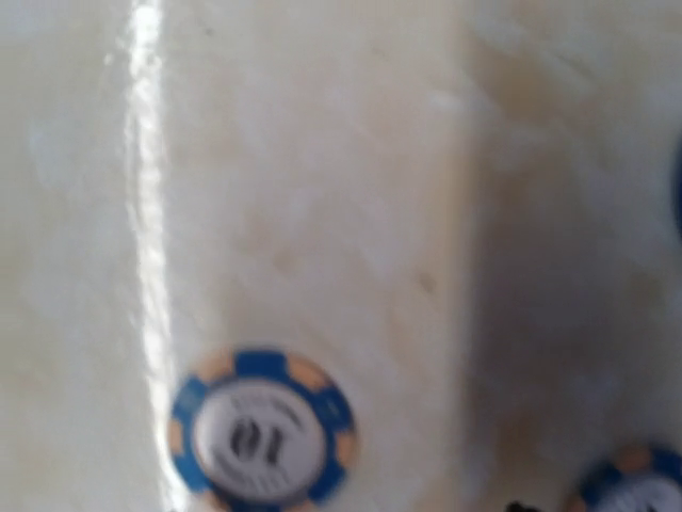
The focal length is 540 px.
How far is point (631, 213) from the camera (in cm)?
10.7
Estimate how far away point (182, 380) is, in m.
0.110
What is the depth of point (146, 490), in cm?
11.4
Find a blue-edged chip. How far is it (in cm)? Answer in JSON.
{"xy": [263, 436], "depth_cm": 11.2}
